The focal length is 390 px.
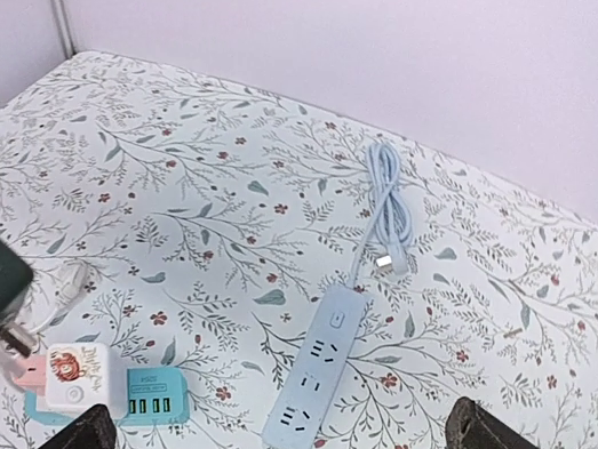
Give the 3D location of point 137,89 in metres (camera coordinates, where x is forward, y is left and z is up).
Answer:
(0.638, 0.290, 0.246)

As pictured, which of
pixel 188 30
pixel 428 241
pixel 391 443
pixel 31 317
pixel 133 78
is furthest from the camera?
pixel 133 78

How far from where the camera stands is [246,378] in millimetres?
352

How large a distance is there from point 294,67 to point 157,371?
1.619 ft

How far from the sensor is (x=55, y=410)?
0.23 m

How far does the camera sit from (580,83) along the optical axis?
411 millimetres

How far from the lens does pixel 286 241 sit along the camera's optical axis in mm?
457

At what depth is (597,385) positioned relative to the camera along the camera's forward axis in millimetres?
362

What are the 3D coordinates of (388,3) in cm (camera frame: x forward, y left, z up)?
(46.2, -12.4, 29.8)

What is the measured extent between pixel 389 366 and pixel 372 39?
43.1 centimetres

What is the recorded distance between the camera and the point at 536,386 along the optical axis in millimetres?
363

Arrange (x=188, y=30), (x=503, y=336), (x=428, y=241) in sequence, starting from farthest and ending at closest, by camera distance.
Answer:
(x=188, y=30)
(x=428, y=241)
(x=503, y=336)

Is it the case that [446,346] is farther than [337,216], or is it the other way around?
[337,216]

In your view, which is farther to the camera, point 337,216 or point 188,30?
point 188,30

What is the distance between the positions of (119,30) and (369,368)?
29.87 inches

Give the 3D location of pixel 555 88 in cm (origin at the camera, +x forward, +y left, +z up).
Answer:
(43.5, -35.3, 18.5)

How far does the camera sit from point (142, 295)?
15.52 inches

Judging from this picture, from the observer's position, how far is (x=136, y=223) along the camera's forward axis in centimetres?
45.4

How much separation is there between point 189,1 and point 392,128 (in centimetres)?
40.6

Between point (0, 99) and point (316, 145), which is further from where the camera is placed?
point (0, 99)

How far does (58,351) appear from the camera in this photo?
0.26m

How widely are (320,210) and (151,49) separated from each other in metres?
0.49

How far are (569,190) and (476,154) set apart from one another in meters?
0.17
